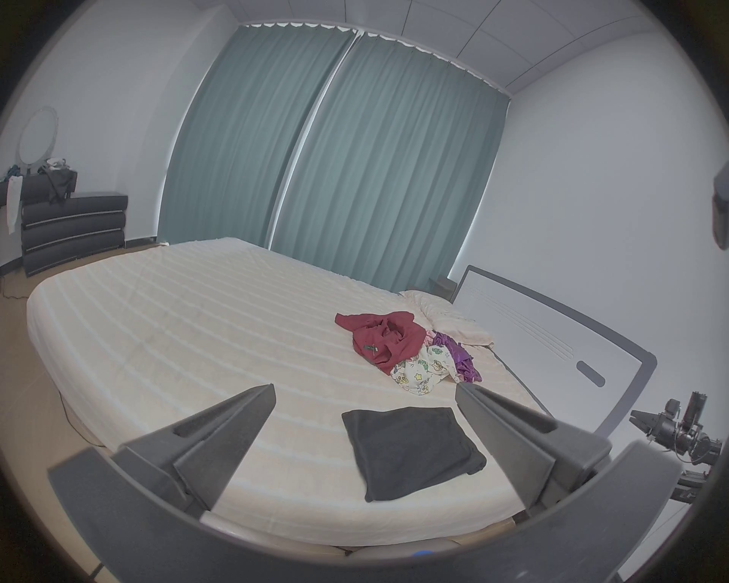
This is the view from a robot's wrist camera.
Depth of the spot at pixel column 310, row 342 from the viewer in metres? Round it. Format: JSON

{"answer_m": 0.6}

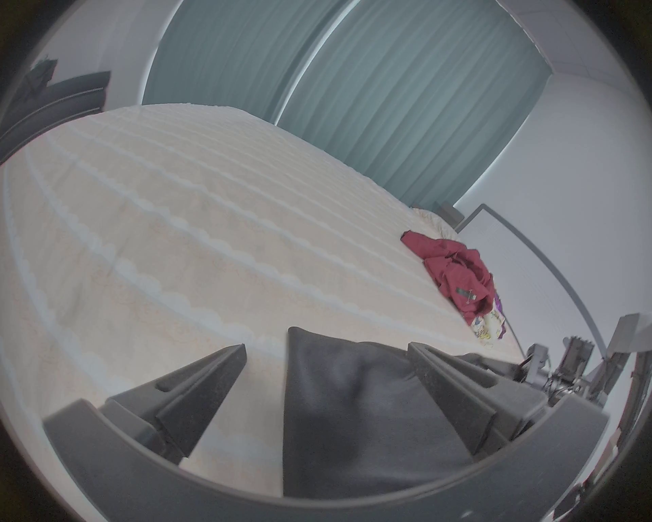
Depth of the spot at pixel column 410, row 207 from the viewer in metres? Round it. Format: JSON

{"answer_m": 1.6}

